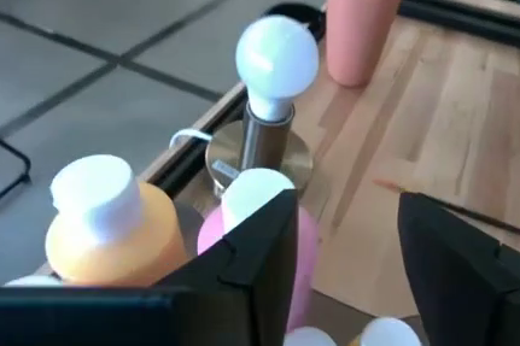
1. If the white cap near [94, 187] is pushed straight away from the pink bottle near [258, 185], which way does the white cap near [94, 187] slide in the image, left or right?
left
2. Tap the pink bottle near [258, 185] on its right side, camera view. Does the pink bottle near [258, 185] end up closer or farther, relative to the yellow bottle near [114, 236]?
closer
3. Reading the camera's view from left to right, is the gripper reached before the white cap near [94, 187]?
no
